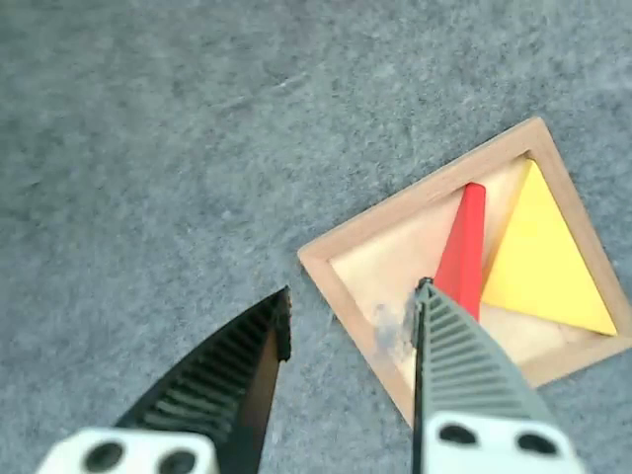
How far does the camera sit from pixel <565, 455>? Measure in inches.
2.7 in.
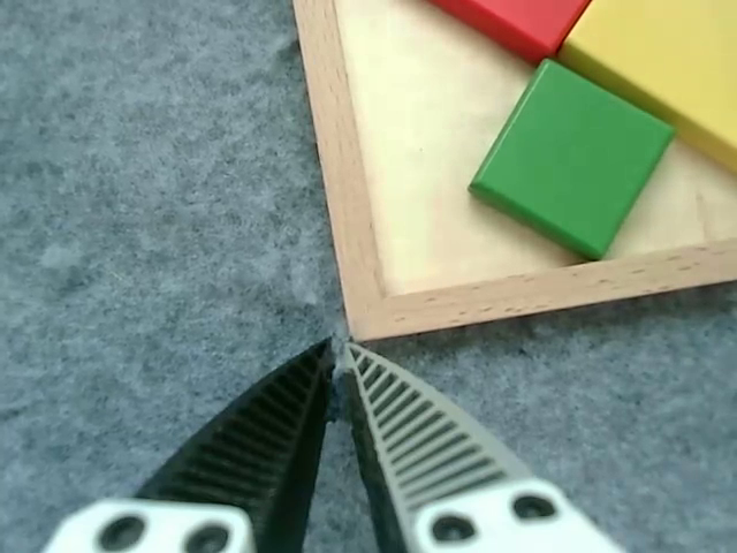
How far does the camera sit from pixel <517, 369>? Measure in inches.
5.0 in.
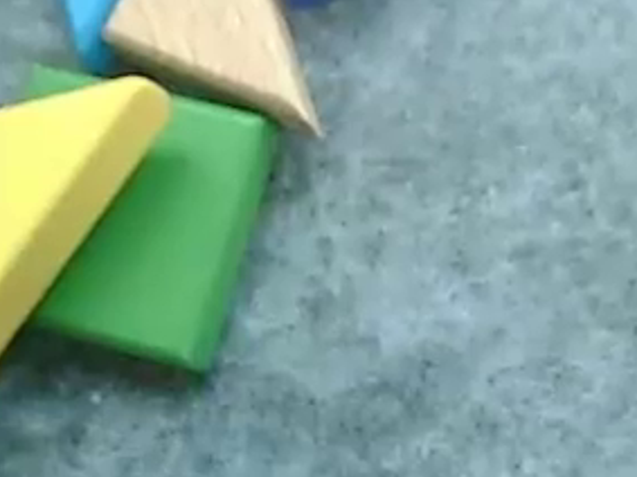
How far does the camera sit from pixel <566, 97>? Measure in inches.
5.5 in.
